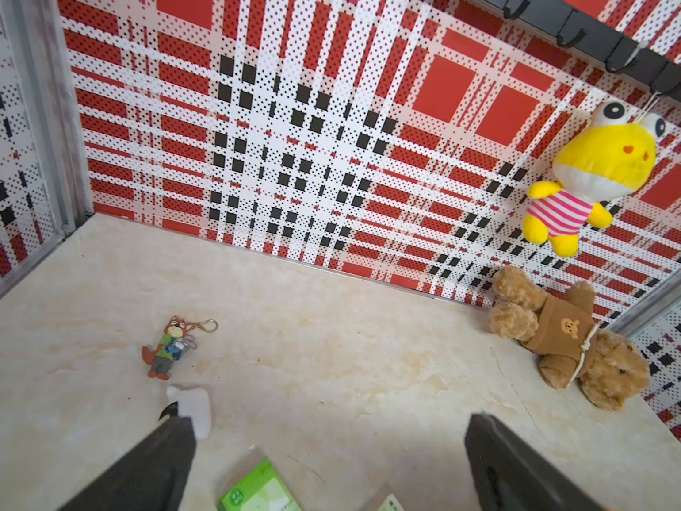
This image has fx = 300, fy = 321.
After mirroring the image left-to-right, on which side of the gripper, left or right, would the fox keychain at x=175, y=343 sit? right
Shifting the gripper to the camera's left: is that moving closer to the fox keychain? yes
